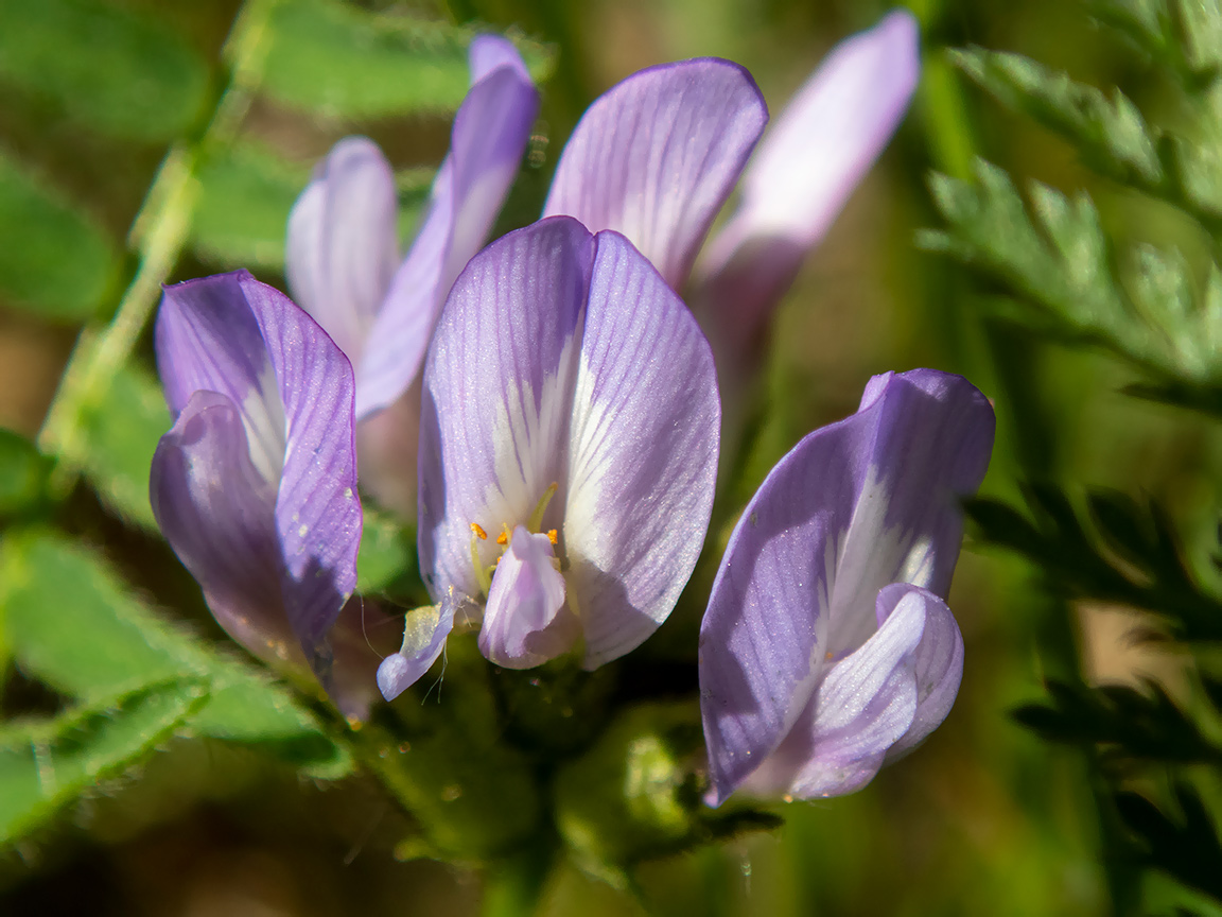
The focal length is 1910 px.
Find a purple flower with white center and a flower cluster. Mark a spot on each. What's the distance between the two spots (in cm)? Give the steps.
Purple flower with white center: at (559, 452), depth ≈ 5.1 cm
Flower cluster: at (587, 416), depth ≈ 5.0 cm
Offset in the image plane ≈ 0.1 cm
Depth offset = 5.1 − 5.0 = 0.1 cm
Straight-line distance = √(offset in the image plane² + depth offset²) = √(0.1² + 0.1²) = 0.1 cm
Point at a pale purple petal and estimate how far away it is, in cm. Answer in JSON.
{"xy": [635, 452], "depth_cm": 4.9}
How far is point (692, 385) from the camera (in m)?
0.048
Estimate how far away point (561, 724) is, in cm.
5.6
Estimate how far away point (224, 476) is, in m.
0.050
